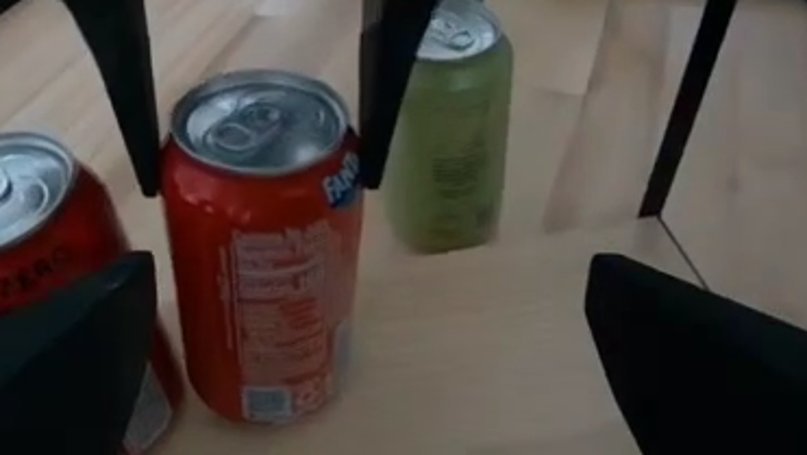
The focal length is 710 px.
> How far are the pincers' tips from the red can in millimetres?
99 mm
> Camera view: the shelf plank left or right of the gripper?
right
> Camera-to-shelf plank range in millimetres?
285 mm
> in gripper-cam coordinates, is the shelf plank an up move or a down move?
down
